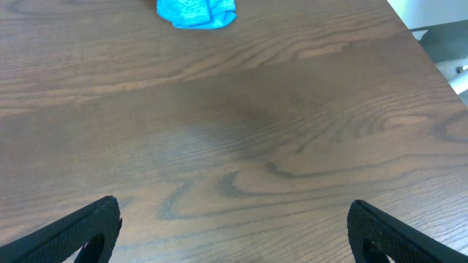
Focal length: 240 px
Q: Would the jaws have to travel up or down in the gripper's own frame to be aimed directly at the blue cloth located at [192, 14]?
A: up
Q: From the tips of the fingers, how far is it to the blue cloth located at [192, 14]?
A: 438 mm
